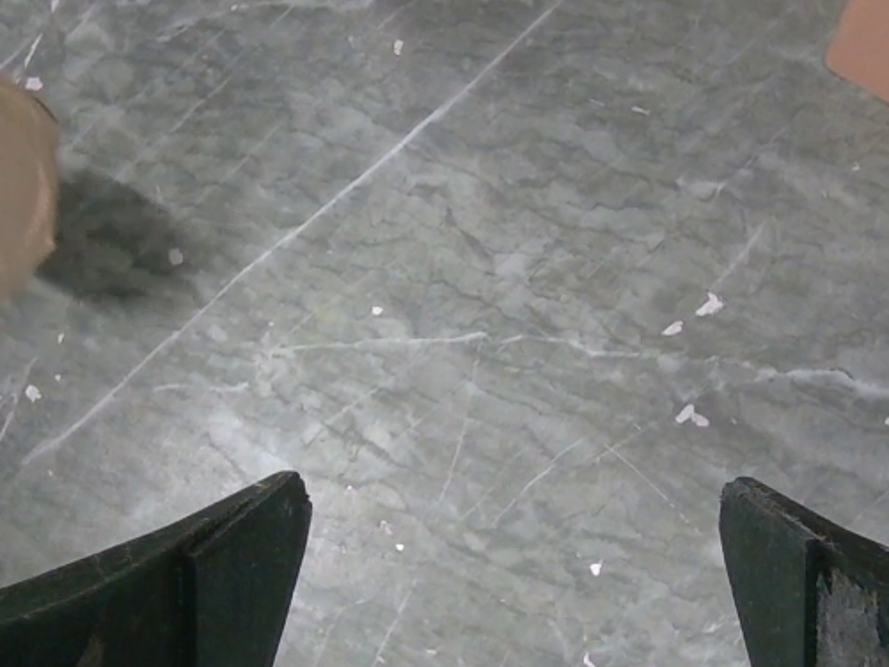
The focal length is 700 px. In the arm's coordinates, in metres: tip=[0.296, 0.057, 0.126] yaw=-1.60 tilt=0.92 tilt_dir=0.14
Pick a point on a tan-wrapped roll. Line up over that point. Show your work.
Tan-wrapped roll: pixel (7, 133)
Going straight down, the gripper lands at: (596, 455)
Gap right in the image ≈ -0.198 m
Gap up in the image ≈ 0.112 m
Image right, in the arm's axes = (cos(yaw), sin(yaw)) = (cos(-1.60), sin(-1.60)) = (-0.029, -1.000)
Image up, in the arm's axes = (-sin(yaw), cos(yaw)) = (1.000, -0.029)
Move = gap right × image right + gap up × image up = -0.198 × (-0.029, -1.000) + 0.112 × (1.000, -0.029) = (0.118, 0.195) m
Target = tip + move = (0.296, 0.057) + (0.118, 0.195) = (0.414, 0.252) m
Length of the move = √(0.118² + 0.195²) = 0.228 m
Lined up before the move (within 0.02 m)? 0.228 ≥ 0.02, so no
